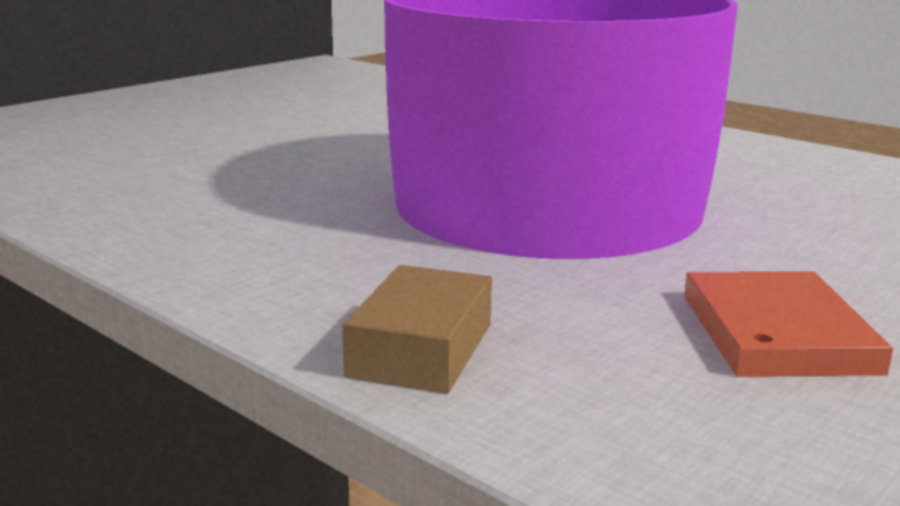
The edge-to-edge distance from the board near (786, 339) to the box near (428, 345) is 9.8 centimeters.
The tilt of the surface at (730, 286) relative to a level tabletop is 0 degrees.
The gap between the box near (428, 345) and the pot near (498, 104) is 8.6 centimeters.
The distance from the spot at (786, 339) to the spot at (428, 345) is 15.2 centimeters.
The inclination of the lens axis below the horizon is 21 degrees.
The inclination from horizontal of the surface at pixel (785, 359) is 90 degrees.
